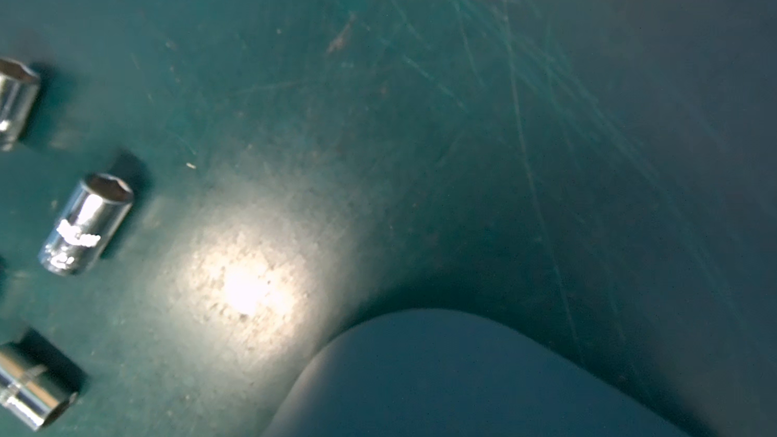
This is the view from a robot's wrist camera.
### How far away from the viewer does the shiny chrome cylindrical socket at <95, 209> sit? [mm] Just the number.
91

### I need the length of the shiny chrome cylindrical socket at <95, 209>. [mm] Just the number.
32

